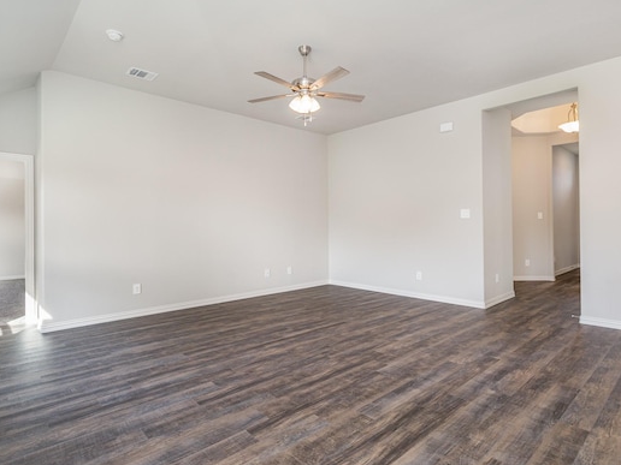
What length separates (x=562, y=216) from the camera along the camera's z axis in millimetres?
7828

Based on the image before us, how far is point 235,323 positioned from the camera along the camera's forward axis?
13.6ft

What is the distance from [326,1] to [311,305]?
12.1ft

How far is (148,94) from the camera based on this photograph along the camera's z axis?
15.0ft

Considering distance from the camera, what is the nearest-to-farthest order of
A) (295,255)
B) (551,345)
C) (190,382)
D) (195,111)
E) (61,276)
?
(190,382) → (551,345) → (61,276) → (195,111) → (295,255)

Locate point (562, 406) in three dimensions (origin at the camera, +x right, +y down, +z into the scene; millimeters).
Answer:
(1577, 1094, 2230)

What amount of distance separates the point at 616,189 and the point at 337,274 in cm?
425

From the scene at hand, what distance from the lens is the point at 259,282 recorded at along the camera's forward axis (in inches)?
228

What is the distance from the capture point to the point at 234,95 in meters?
4.66

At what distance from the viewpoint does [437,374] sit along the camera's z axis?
2.71 metres

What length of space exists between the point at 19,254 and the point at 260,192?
20.8ft

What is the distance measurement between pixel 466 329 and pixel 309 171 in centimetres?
391

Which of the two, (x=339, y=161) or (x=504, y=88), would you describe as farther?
(x=339, y=161)

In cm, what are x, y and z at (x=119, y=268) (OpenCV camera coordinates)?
(-239, 45, 434)

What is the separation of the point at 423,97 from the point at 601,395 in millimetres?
3882

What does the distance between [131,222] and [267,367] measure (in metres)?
2.77

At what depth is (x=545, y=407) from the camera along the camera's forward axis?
7.25 ft

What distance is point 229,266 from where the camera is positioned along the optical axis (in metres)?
5.41

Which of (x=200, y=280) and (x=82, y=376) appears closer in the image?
(x=82, y=376)

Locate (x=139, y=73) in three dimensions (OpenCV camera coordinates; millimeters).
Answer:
(-1958, -1809, 3962)

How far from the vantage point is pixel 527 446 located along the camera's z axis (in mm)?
1829

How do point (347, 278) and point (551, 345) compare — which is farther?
point (347, 278)

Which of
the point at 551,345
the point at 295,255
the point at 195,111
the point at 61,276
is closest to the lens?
the point at 551,345
